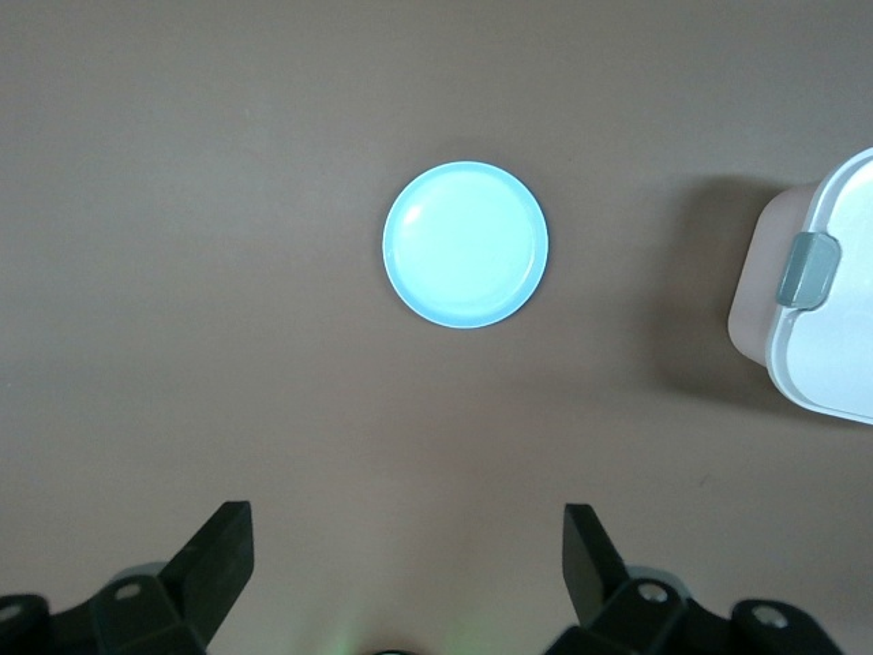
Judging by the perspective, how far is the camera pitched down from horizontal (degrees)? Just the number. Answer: 80
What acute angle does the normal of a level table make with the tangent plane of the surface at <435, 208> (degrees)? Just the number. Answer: 89
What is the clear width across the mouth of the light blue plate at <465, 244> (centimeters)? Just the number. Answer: 16.8
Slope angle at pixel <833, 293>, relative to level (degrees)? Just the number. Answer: 6
